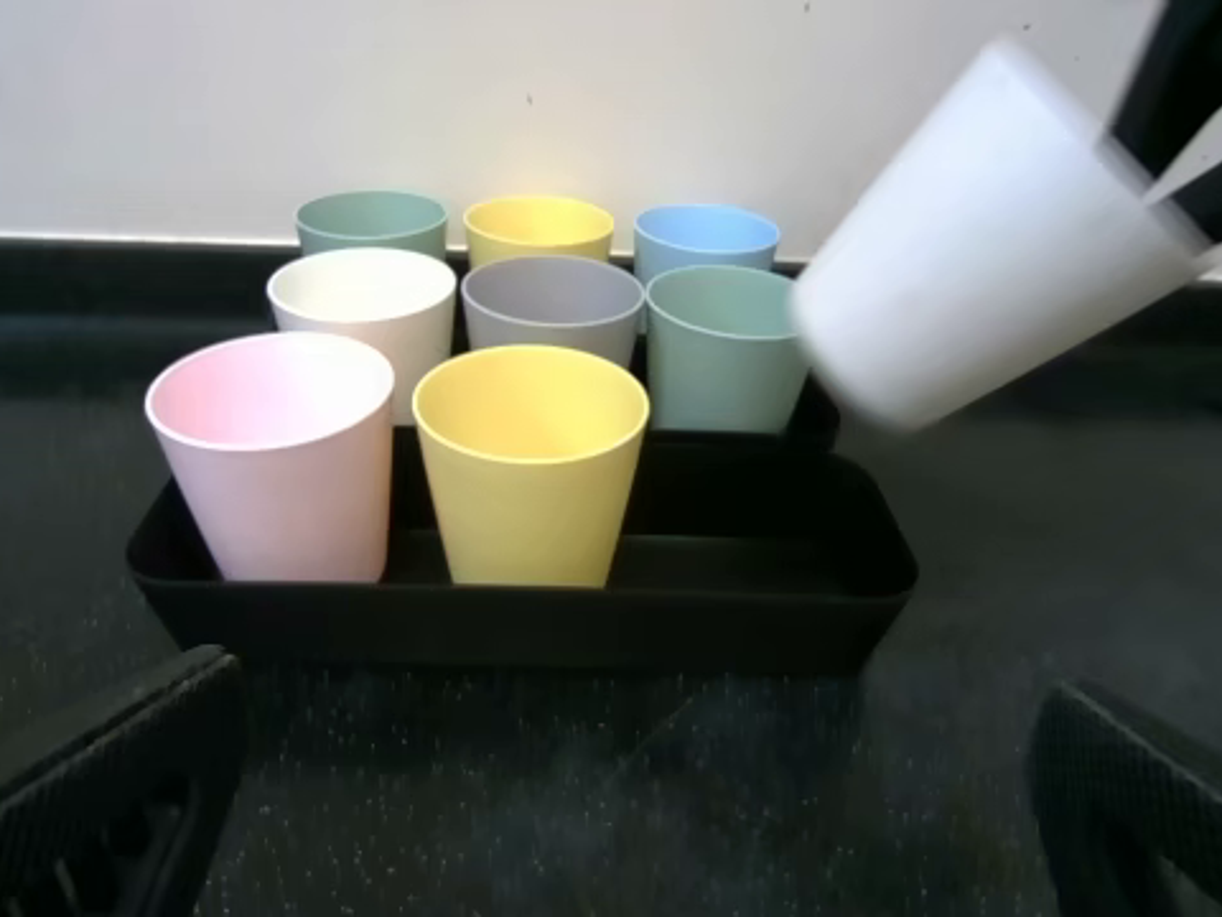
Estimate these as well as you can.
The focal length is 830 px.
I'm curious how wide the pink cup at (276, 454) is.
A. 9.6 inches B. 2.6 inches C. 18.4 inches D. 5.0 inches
B. 2.6 inches
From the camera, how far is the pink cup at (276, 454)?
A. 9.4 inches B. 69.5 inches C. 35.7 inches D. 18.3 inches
A. 9.4 inches
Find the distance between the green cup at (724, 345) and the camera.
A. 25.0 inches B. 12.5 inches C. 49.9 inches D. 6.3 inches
B. 12.5 inches
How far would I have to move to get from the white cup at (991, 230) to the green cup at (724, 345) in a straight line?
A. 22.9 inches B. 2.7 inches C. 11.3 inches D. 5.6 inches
D. 5.6 inches
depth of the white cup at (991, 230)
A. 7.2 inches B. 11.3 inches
A. 7.2 inches
